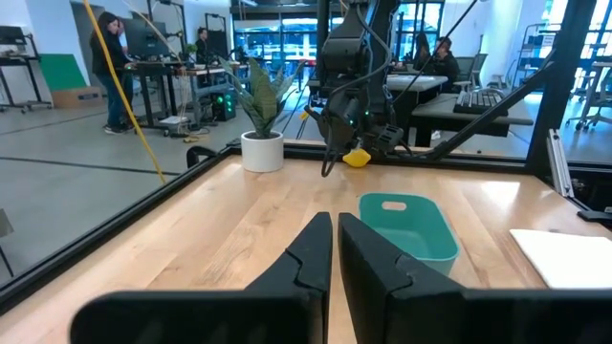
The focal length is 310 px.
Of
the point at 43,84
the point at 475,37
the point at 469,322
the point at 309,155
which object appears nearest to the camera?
the point at 469,322

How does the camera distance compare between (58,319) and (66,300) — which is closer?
(58,319)

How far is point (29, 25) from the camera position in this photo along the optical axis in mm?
4565

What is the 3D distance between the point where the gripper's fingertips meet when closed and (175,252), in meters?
0.357

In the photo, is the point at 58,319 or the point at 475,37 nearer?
the point at 58,319

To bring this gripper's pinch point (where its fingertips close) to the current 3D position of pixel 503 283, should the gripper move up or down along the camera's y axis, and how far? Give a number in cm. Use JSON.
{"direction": "down", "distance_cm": 10.6}

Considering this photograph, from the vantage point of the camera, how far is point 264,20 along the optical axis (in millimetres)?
4193

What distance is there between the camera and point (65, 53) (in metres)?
4.954

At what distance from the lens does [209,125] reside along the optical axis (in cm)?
445.6

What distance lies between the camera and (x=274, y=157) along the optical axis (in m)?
0.684

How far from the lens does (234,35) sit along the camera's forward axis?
171.75 inches

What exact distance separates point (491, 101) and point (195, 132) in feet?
12.259

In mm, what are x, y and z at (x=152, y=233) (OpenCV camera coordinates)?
(-225, 85, 444)

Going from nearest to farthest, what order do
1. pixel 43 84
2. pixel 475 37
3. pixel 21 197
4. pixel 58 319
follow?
pixel 58 319 < pixel 21 197 < pixel 475 37 < pixel 43 84

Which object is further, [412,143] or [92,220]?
[92,220]

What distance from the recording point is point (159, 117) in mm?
4509

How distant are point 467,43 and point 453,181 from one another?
4.059 m

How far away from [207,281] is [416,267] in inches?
13.15

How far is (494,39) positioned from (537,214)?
4193 mm

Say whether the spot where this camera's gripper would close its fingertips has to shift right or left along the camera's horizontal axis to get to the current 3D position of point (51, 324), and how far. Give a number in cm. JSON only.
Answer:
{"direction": "left", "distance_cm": 25.6}

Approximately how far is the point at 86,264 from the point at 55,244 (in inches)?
75.64

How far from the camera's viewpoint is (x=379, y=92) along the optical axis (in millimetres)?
650

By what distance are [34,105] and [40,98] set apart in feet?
1.075

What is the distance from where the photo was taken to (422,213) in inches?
17.08

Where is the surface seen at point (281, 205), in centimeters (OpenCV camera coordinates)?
(-4.6, 5.4, 53.5)

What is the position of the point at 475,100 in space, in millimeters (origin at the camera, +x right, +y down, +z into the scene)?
(579, -257, 1065)

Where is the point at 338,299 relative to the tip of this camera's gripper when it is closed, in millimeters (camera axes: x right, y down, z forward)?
(22, 113, 218)
